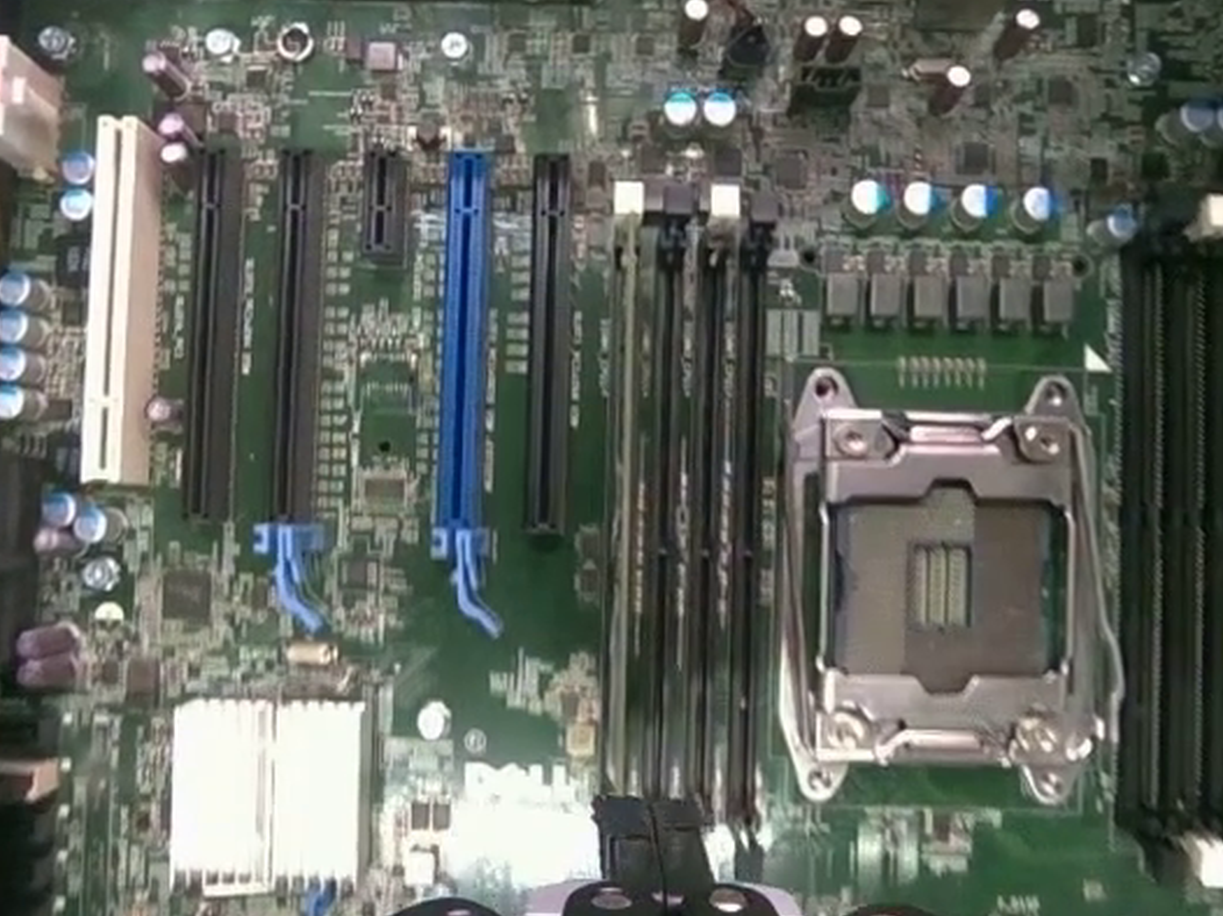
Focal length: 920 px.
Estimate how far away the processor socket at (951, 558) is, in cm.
21.9
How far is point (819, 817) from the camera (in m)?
0.219
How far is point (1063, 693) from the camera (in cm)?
21.6
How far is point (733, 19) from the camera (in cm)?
21.1
